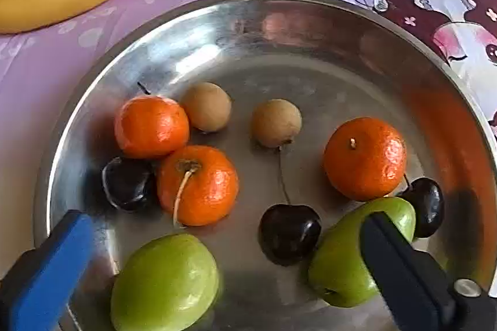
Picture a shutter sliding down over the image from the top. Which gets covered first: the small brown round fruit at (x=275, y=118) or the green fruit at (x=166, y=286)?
the small brown round fruit
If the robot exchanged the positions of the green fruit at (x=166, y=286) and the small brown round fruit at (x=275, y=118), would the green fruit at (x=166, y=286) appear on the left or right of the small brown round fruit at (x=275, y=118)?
right
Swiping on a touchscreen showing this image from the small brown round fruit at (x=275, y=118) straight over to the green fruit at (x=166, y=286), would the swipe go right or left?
left
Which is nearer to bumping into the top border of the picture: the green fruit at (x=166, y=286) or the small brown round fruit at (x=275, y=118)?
the small brown round fruit
